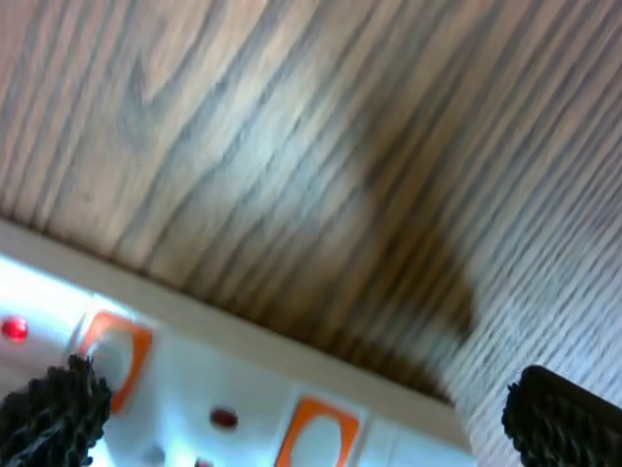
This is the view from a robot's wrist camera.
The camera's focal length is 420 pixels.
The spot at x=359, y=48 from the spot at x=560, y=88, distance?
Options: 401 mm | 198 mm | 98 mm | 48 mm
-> 48 mm
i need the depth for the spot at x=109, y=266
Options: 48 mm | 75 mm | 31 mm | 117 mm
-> 117 mm
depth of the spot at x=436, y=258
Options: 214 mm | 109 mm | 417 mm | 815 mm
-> 109 mm
